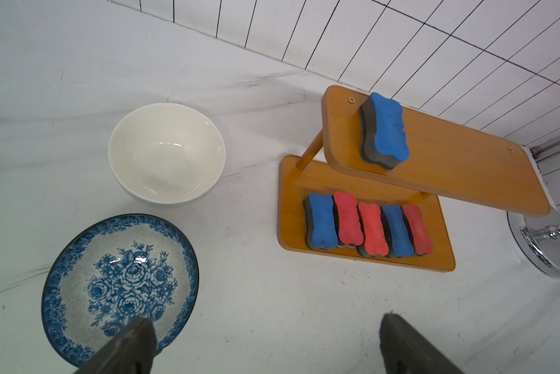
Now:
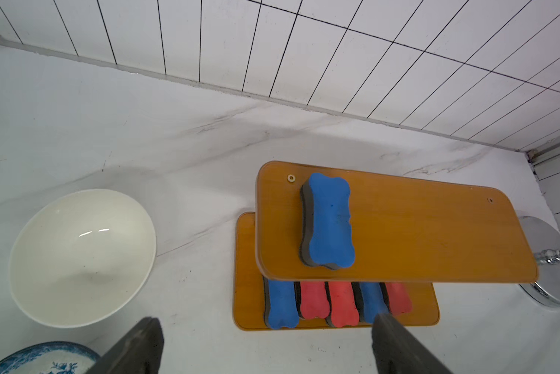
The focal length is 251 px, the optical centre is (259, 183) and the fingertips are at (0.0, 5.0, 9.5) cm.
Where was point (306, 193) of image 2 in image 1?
[366, 108]
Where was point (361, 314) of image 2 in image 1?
[390, 247]
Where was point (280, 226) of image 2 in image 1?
[344, 131]
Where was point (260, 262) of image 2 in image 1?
[330, 154]
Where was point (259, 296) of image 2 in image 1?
[301, 222]
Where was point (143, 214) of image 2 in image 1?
[215, 130]
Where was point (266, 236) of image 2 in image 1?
[335, 136]
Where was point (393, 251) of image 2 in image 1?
[434, 167]
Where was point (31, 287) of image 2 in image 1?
[124, 171]
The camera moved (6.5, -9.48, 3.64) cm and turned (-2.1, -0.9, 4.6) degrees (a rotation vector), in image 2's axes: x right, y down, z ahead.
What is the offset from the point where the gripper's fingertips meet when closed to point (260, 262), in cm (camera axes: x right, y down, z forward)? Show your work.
In image 1: (330, 154)
Lens distortion: small
Without the rotation = (330, 154) rotated by (2.1, 0.9, -4.6) degrees = (332, 139)
Parallax in y = 139 - 262 = -123 px
Pixels from centre = 139 - 183 = -44 px
Depth = (focal length * move down - pixels from centre * move ahead) / parallax = (251 * (-9.48) - (-44) * 3.64) / (-123) = (-2379.48 - (-160.16)) / (-123) = -2219.32 / (-123) = 18.0 cm
Right of the camera ~ 0.0 cm
Down from the camera ~ 5.3 cm
Offset = (right, down, depth) - fingertips = (0.0, 5.3, 18.0) - (0.0, 5.0, 9.5) = (0.0, 0.3, 8.5) cm
Would closing now pinch that exact spot? no
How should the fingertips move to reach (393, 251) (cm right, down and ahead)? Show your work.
In image 1: (434, 167)
Lens distortion: small
Without the rotation = (434, 167) rotated by (2.1, 0.9, -4.6) degrees = (438, 143)
Parallax in y = 143 - 251 = -108 px
Pixels from centre = 143 - 183 = -40 px
Depth = (focal length * move down - pixels from centre * move ahead) / parallax = (251 * (-9.48) - (-40) * 3.64) / (-108) = (-2379.48 - (-145.6)) / (-108) = -2233.88 / (-108) = 20.7 cm
Right of the camera ~ 11.1 cm
Down from the camera ~ 5.2 cm
Offset = (right, down, depth) - fingertips = (11.1, 5.2, 20.7) - (0.0, 5.0, 9.5) = (11.1, 0.2, 11.2) cm
Would closing now pinch that exact spot? no
